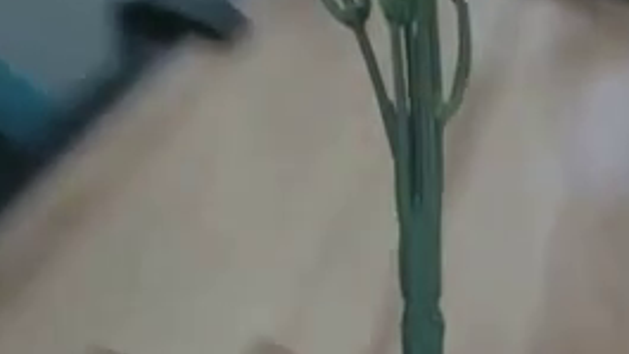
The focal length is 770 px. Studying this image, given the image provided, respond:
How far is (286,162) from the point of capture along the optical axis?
322mm

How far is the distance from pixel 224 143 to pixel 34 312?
0.112 meters

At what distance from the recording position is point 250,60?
377 mm

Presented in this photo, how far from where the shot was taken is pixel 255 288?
10.43 inches

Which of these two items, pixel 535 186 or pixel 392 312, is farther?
pixel 535 186

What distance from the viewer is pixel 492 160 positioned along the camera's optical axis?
0.350 metres

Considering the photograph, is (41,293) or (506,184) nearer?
(41,293)

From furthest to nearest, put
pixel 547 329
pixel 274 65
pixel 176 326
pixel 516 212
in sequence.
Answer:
1. pixel 274 65
2. pixel 516 212
3. pixel 547 329
4. pixel 176 326

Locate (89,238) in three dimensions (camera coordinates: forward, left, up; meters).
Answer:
(0.270, 0.078, -0.022)

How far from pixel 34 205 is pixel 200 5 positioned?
0.154 meters

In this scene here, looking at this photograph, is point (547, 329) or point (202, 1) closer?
point (547, 329)

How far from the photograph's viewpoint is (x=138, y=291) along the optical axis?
25.5cm

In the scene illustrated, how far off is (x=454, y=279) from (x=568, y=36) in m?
0.233

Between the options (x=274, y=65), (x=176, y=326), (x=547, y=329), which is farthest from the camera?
(x=274, y=65)

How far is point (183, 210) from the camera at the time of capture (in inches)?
11.37

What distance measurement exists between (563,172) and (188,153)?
0.169m

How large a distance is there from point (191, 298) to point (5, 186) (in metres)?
0.082

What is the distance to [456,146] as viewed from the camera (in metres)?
0.353

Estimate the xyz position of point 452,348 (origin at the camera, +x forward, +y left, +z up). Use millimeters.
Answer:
(258, -47, -59)

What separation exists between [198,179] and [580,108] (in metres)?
0.209

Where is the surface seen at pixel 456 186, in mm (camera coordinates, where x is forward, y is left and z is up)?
(329, -61, -4)

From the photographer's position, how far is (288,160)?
324 mm

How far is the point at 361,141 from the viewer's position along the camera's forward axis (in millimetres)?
342
